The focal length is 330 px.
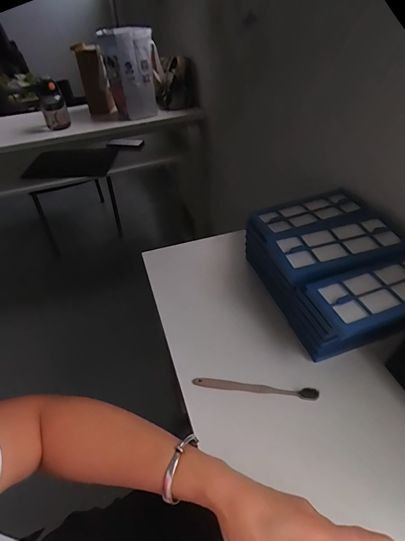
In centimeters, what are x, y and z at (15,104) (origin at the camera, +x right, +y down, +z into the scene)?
(-82.2, -73.1, 144.5)

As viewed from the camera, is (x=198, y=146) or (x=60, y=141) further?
(x=198, y=146)

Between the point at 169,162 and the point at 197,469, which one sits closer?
the point at 197,469

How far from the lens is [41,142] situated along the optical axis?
107.3cm

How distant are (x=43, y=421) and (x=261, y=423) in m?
0.286

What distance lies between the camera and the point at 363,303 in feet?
1.446

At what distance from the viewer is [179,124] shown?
1324 millimetres

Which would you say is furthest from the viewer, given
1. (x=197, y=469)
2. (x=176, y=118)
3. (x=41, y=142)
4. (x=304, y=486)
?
(x=176, y=118)

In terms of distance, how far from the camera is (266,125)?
1.468 metres

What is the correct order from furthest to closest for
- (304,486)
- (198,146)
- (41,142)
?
(198,146)
(41,142)
(304,486)

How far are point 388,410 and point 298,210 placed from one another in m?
0.348

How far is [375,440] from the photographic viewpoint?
1.441ft

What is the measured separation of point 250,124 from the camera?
4.717 ft

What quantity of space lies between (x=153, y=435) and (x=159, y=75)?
1.276m

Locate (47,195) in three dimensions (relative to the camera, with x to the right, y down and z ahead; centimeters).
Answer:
(-68.6, -33.2, 145.3)

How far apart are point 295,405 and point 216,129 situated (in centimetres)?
127.8

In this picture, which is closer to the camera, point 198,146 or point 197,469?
point 197,469

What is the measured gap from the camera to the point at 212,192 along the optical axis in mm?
1713

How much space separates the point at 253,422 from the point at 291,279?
0.687 feet

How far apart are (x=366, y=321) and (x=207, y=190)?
1.393 metres

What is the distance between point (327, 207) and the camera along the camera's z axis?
0.607 meters

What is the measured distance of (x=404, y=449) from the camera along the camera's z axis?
426mm

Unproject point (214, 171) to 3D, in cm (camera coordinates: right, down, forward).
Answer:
(6.0, -48.2, 160.9)
